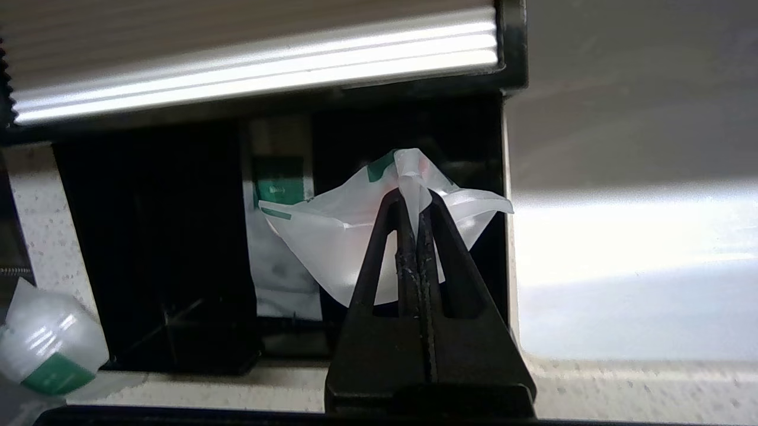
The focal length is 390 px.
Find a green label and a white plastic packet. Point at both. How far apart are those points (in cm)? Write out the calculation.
Green label: pixel (59, 376), depth ≈ 23.6 cm
White plastic packet: pixel (54, 348), depth ≈ 23.4 cm
Difference in the image plane ≈ 1.8 cm
Depth difference = 23.6 − 23.4 = 0.2 cm
Distance = √(difference in the image plane² + depth difference²) = √(1.8² + 0.2²) = 1.8 cm
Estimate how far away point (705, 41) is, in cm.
18.4
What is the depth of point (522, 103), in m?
0.203
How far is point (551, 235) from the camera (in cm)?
21.0
